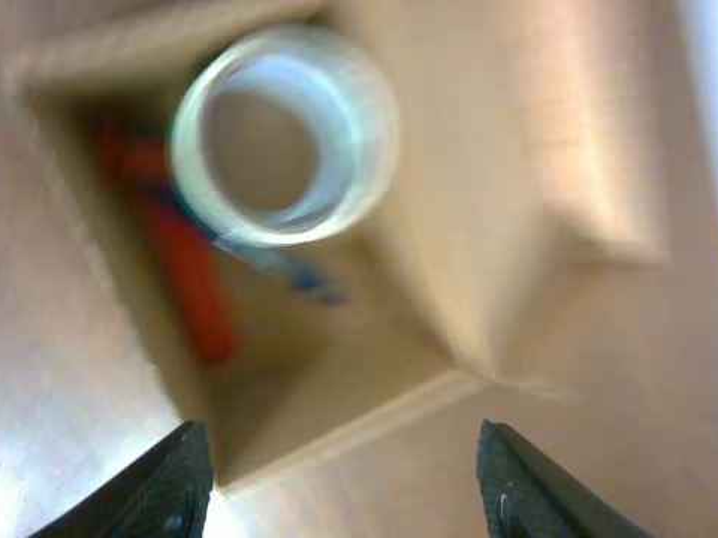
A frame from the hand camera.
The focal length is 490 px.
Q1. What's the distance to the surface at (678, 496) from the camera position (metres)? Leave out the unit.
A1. 0.468

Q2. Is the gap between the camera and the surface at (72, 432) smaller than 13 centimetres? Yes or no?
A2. no

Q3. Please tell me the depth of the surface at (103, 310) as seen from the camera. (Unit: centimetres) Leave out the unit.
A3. 28.1

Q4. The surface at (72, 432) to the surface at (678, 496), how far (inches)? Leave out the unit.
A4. 20.7

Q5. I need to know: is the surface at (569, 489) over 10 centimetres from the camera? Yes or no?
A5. no

